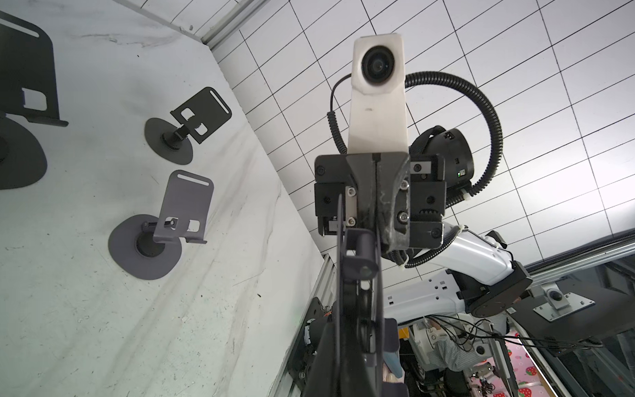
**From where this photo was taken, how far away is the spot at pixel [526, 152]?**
58.3 cm

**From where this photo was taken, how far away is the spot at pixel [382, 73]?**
14.9 cm

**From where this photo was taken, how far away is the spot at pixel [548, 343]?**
51.2 cm

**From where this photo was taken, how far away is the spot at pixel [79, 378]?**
22.6 cm

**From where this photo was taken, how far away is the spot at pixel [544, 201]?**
59.8 cm

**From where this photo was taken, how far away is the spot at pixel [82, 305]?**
24.8 cm

